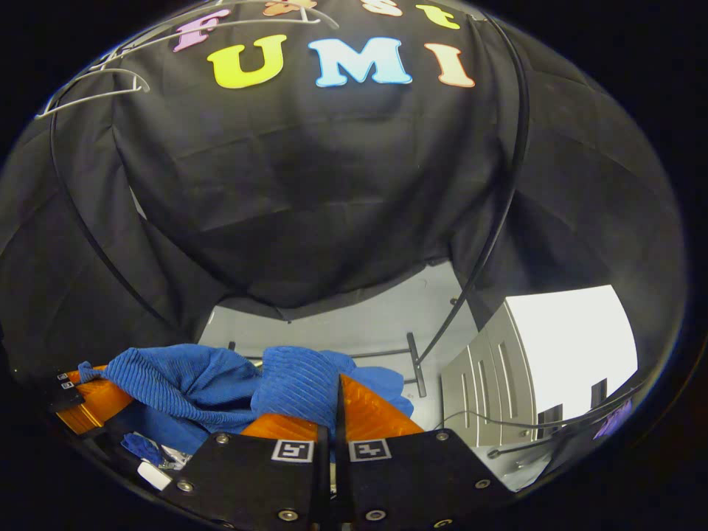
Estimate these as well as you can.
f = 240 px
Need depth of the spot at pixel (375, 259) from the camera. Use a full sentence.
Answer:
As far as I can tell, the spot at pixel (375, 259) is 113.3 centimetres from the camera.
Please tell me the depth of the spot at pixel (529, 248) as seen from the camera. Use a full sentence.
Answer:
From the viewpoint of this photo, the spot at pixel (529, 248) is 90.5 centimetres away.
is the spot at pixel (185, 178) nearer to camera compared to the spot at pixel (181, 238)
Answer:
yes
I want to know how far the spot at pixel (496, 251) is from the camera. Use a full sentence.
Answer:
From where the picture was taken, the spot at pixel (496, 251) is about 114.3 centimetres away.
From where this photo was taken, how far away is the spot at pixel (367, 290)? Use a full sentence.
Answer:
From the viewpoint of this photo, the spot at pixel (367, 290) is 121.3 centimetres away.
